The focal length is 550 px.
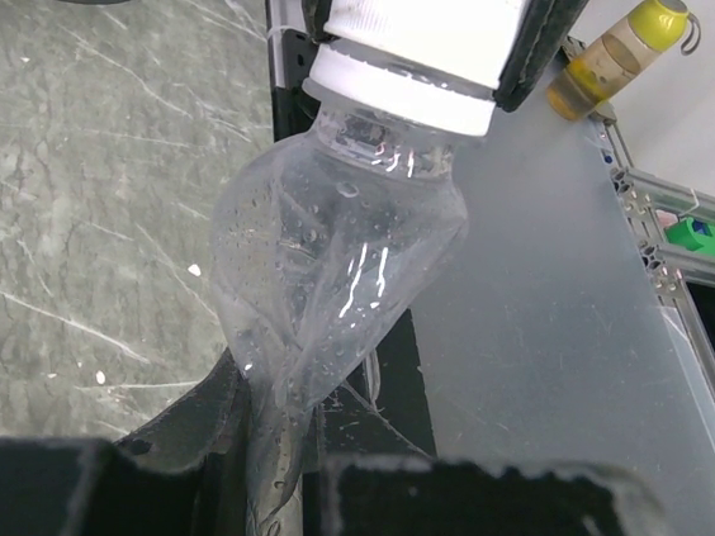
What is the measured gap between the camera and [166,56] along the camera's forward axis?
1.612 ft

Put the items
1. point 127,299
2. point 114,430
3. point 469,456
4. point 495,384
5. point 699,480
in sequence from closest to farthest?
point 114,430, point 127,299, point 469,456, point 495,384, point 699,480

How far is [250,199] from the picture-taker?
0.101 metres

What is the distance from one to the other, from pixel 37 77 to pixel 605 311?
0.614m

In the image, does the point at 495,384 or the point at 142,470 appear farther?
the point at 495,384

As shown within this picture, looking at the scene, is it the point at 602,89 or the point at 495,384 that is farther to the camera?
the point at 602,89

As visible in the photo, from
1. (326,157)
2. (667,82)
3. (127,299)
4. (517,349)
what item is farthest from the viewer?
(667,82)

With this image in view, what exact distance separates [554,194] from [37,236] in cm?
58.1

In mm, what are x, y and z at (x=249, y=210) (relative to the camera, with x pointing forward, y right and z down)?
(101, -20, -11)

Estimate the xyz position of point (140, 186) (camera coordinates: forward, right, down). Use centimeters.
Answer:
(41.6, -17.0, -6.4)

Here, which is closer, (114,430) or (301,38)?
(114,430)

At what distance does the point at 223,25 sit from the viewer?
0.548 metres

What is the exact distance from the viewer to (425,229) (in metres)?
0.086

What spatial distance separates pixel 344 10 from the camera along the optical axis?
3.19 inches

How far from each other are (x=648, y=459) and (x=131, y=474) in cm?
63.5

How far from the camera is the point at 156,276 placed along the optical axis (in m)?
0.389

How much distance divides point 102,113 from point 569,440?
50.3 centimetres

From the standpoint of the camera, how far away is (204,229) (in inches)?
16.85

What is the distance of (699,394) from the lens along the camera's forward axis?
2.183ft

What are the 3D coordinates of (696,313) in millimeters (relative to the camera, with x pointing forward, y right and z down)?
(747, 441, 60)

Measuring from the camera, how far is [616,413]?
22.55 inches

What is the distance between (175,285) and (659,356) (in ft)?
1.830

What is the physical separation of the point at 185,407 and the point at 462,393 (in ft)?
1.364
